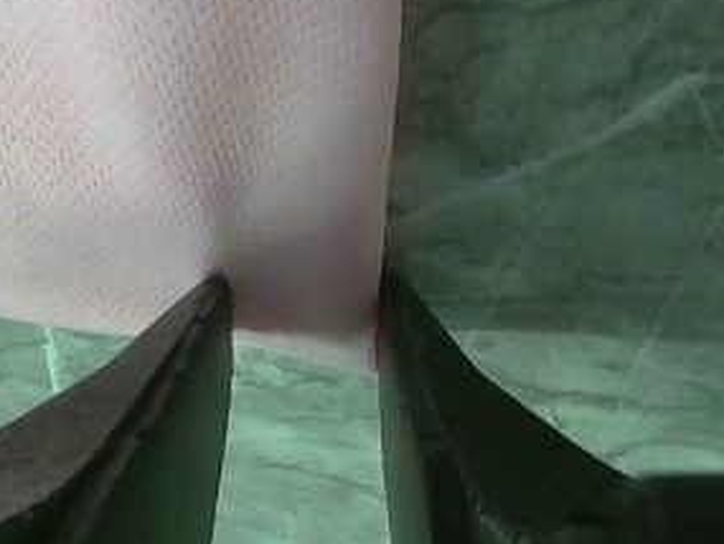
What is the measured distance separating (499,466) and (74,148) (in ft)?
0.239

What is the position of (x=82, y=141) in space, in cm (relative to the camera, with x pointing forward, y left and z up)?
(12.6, 3.6, 1.7)

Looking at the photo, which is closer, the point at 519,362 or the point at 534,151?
the point at 534,151

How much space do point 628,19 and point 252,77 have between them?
4.1 centimetres

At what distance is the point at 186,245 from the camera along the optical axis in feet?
0.459

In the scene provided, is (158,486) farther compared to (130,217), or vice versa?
(130,217)

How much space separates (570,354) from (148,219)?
6.4cm

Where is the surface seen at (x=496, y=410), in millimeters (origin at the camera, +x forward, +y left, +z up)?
(97, -13, -13)

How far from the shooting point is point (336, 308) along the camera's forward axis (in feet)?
0.490

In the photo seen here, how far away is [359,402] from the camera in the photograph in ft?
0.582

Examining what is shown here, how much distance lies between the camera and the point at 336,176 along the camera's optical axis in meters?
0.125

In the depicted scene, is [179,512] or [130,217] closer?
[179,512]

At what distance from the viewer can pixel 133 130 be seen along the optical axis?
122 millimetres

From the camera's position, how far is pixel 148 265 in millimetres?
146

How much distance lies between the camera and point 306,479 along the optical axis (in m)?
0.208

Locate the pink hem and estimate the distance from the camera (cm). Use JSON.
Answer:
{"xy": [311, 265], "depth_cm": 14.1}

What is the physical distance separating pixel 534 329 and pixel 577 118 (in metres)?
0.042

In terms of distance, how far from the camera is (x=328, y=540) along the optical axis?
0.227 metres
